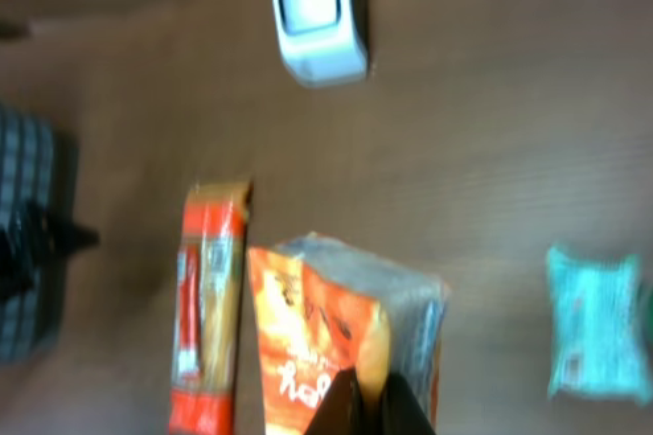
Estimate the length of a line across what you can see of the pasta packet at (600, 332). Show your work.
Real size ≈ 12.0 cm
Edge pixels: (600, 263), (601, 398)
Size in pixels = √((601 − 600)² + (398 − 263)²) = 135 px
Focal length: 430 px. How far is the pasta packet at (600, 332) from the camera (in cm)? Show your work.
Depth = focal length × real size / size in pixels = 430 × 12.0 / 135 = 38.2 cm
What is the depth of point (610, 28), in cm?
41.0
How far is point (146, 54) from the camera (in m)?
0.64
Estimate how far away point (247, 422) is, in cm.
50.9
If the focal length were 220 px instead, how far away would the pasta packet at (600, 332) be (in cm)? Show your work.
Depth = focal length × real size / size in pixels = 220 × 12.0 / 135 = 19.6 cm
